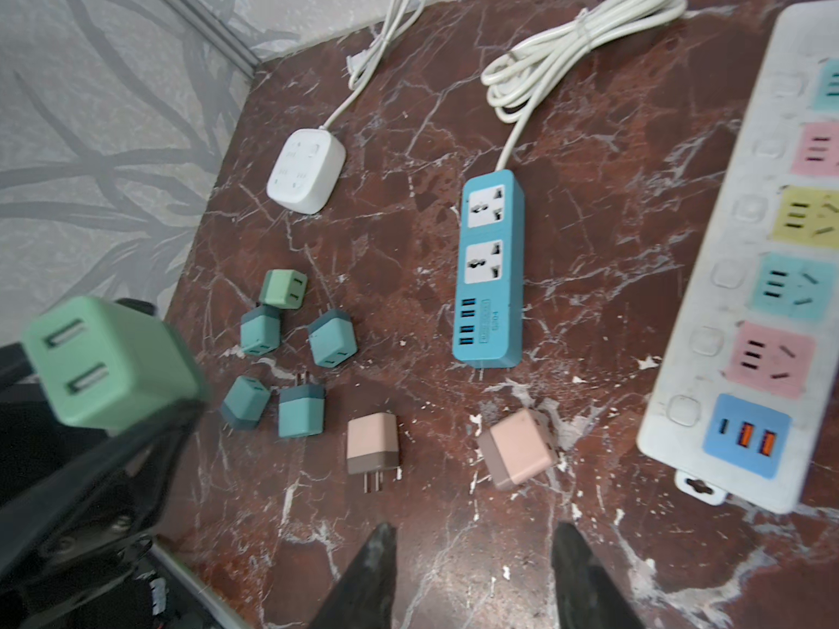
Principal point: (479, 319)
Where in 3D space is the long white power strip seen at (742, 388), relative to the camera? Use the camera axes x right, y down, z forward and give the answer in centimeters.
(15.7, 3.2, 21.1)
